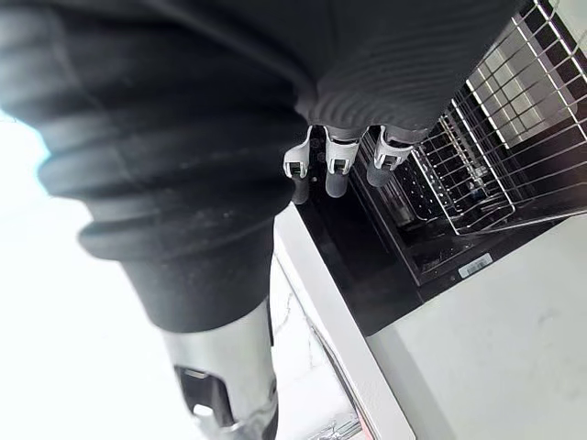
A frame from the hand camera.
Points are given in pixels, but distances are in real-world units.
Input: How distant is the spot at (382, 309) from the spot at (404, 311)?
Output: 0.036 m.
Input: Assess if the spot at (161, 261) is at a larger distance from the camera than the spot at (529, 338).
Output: No.
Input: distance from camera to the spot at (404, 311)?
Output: 0.436 m.
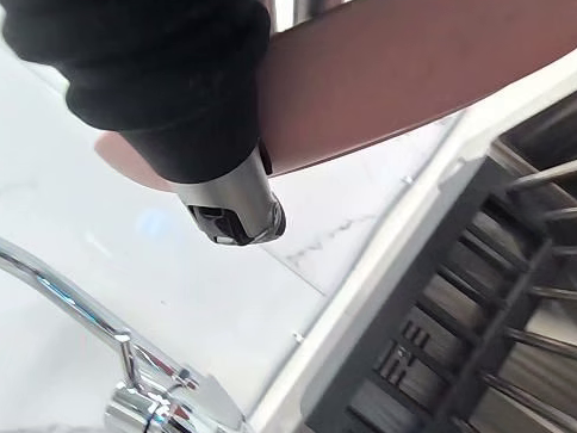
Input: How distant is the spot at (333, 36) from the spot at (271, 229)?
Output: 0.054 m.
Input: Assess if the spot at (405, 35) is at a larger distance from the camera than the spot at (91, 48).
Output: Yes.
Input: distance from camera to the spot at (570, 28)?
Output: 0.071 m.
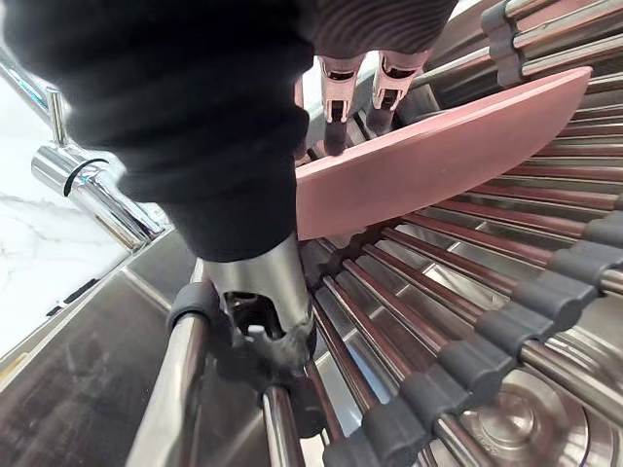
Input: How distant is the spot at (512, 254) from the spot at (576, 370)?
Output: 0.062 m.
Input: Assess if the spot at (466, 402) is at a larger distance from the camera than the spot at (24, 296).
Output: No.
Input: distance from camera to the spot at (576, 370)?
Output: 0.076 m.
